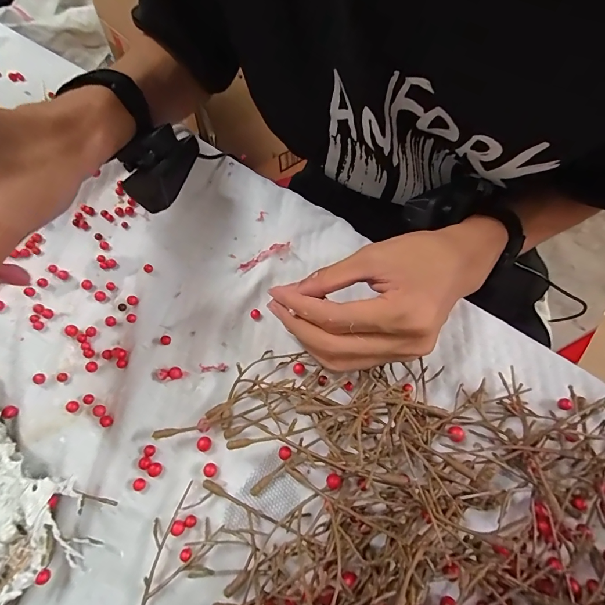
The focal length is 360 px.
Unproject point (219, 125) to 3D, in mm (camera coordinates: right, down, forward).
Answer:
(-127, -269, 554)

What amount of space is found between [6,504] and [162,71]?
12.48 inches

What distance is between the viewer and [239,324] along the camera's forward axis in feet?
0.875

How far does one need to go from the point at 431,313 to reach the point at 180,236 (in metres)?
0.222

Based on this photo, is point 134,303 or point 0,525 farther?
point 134,303

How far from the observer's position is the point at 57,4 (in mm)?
1242

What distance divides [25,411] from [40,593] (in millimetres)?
104

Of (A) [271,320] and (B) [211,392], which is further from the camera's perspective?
(A) [271,320]

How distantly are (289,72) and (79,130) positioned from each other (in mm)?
154

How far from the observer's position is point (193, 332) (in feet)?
0.867

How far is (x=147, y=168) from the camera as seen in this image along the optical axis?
0.249 meters

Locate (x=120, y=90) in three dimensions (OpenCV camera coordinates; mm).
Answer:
(-117, -136, 234)

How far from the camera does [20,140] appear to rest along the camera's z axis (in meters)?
0.164

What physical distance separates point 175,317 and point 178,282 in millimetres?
32

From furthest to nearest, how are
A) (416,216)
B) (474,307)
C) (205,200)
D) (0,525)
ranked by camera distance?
(205,200) > (416,216) > (474,307) > (0,525)

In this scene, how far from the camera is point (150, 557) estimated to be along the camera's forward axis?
0.197 meters

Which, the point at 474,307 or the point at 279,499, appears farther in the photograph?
the point at 474,307

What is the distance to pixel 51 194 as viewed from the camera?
17.3 centimetres

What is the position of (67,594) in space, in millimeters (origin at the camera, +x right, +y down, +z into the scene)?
(-120, 149, 186)

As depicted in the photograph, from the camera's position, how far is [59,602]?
0.187m

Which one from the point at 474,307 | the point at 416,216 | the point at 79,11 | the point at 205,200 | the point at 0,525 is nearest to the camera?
the point at 0,525

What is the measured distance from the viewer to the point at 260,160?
2.033 ft

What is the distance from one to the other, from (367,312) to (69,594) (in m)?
0.211
